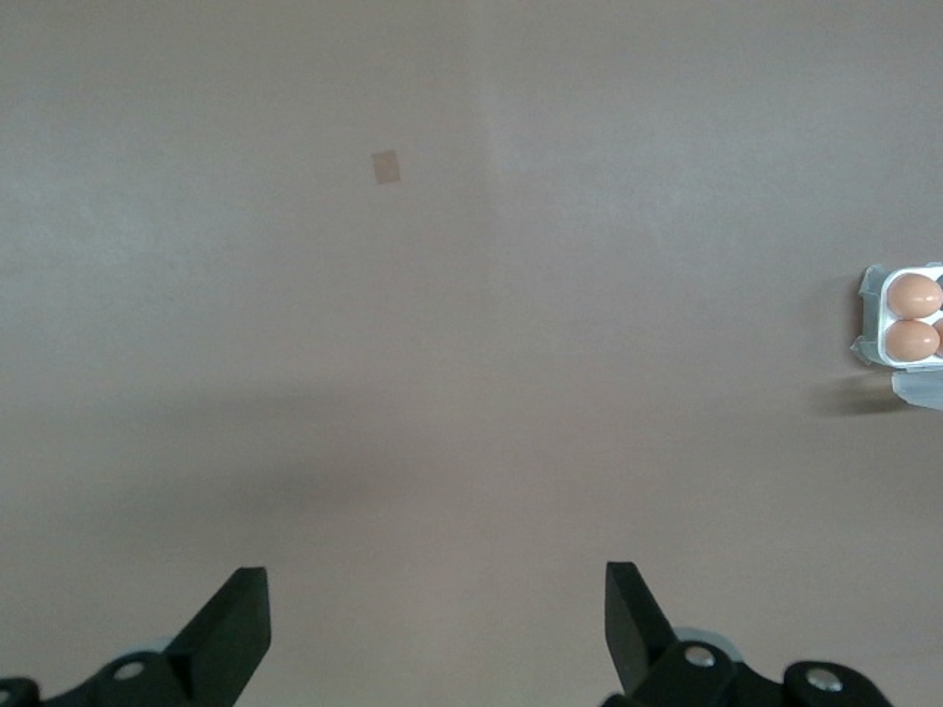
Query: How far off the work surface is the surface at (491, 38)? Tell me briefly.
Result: Its height is 0 mm.
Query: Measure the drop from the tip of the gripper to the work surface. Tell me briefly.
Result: The tips are 424 mm up.
